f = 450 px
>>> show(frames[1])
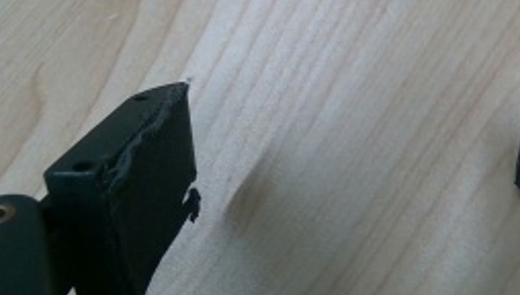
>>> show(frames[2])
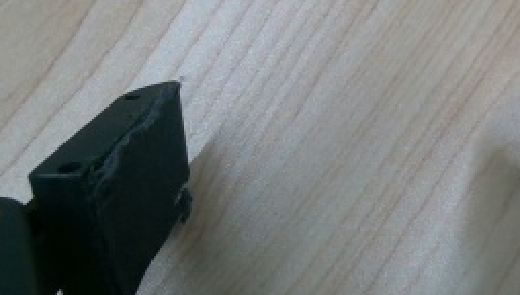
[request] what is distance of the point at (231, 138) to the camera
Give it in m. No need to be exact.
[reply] 0.11 m
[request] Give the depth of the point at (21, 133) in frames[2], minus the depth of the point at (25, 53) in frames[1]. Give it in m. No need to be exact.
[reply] -0.03 m
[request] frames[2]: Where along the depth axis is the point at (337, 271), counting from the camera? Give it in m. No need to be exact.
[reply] 0.09 m
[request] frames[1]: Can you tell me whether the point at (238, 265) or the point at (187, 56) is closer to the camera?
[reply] the point at (238, 265)
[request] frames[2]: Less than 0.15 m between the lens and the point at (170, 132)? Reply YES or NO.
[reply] YES
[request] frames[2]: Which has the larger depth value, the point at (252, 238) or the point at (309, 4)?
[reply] the point at (309, 4)
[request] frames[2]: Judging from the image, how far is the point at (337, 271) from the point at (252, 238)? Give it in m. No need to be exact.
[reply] 0.02 m
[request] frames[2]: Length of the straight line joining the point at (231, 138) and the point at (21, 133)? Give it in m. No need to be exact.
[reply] 0.05 m
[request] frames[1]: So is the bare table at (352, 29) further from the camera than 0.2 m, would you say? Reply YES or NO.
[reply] NO
